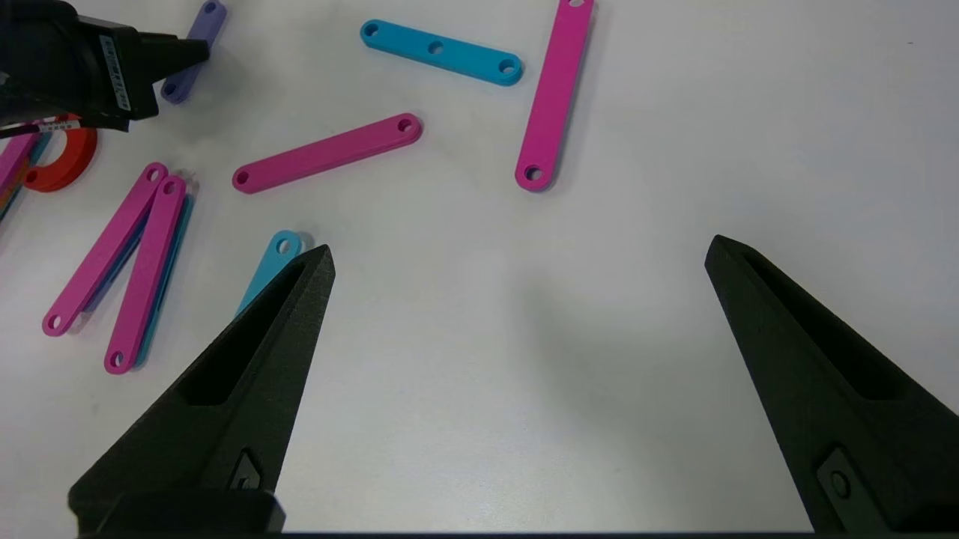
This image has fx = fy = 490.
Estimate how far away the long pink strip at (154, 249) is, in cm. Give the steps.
True size ≈ 12.8 cm
Opposite edges: (117, 373), (177, 176)
Size in pixels = √((177 - 117)² + (373 - 176)²) = 206 px
Depth = focal length · true size / size in pixels = 490 · 12.8 / 206 = 30.4 cm
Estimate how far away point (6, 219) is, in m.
0.363
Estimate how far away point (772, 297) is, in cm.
9.5
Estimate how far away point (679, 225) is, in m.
0.247
